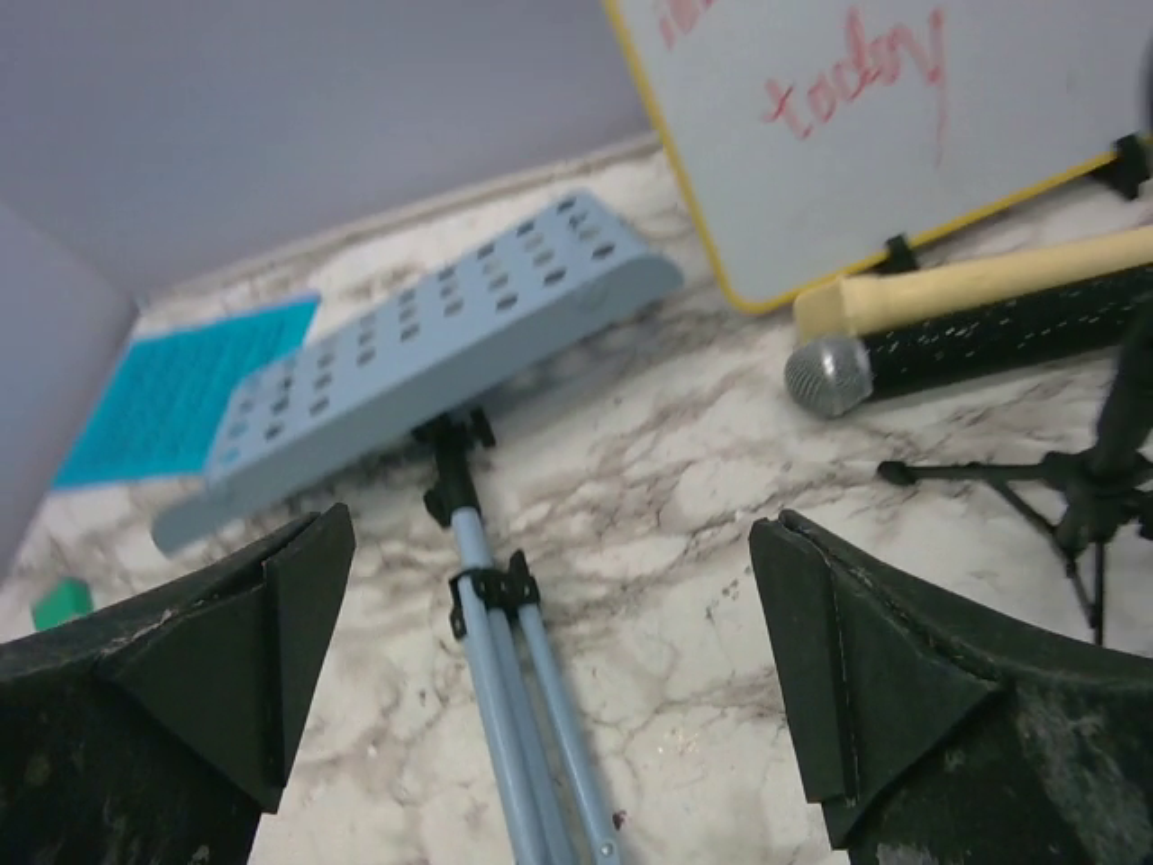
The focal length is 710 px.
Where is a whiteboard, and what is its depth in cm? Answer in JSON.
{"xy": [831, 127], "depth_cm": 45.5}
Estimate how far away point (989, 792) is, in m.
0.067
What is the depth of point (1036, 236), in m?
0.466
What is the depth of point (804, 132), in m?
0.457
